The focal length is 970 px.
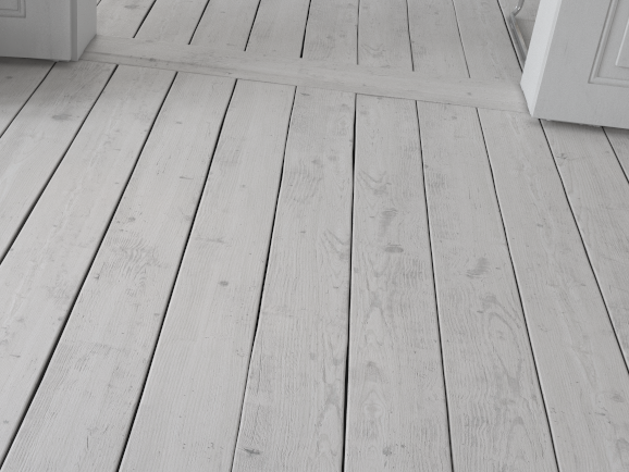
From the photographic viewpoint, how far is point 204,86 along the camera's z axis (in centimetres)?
269

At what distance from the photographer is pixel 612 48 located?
2586 mm

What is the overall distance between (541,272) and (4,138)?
50.9 inches

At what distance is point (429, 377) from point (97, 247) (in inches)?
28.5

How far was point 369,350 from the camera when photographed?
71.0 inches

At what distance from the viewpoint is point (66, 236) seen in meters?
1.99

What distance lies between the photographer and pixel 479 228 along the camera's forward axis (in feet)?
7.27

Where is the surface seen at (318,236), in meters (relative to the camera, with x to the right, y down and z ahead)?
(0.01, 0.00, 2.11)

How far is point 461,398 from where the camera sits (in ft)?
5.67

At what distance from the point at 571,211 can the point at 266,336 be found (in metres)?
0.92

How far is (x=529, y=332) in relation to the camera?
1.91m

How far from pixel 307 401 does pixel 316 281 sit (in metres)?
0.36

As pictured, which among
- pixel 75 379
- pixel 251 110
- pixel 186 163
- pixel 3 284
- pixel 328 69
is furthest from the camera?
pixel 328 69

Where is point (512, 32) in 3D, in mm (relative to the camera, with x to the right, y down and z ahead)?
(677, -702, 3333)

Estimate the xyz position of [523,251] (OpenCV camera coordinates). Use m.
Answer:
(0.46, 0.03, 2.16)

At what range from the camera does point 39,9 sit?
2.59m

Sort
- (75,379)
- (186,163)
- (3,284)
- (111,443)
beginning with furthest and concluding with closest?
(186,163) > (3,284) > (75,379) > (111,443)

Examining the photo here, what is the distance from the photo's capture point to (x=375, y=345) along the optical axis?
1820mm

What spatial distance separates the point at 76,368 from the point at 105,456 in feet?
0.70

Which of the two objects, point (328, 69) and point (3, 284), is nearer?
point (3, 284)

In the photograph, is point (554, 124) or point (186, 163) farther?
point (554, 124)

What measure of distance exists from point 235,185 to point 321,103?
0.54 meters

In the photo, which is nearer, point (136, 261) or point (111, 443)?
point (111, 443)
